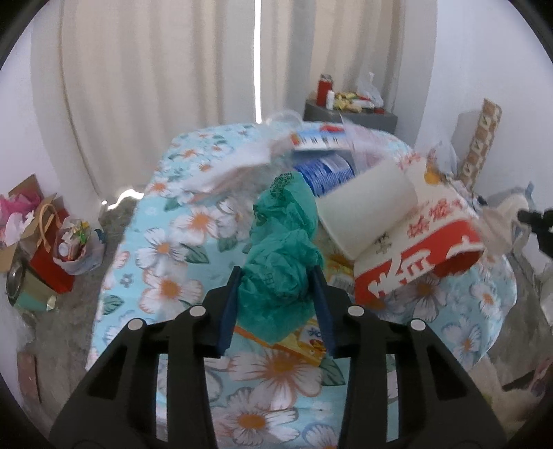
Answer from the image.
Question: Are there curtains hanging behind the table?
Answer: Yes, pale ones.

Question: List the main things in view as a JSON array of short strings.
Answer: ["black gripper fingers", "crumpled green item", "table with cloth", "yellow-orange packet", "white and red curved pieces", "clear plastic bags", "curtains", "basket on the floor"]

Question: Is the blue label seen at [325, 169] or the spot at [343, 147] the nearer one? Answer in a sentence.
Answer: Of the two, the blue label seen at [325, 169] and the spot at [343, 147], the one nearest the camera is the blue label seen at [325, 169].

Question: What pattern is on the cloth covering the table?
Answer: It has a floral print with large pale flowers on a light blue background.

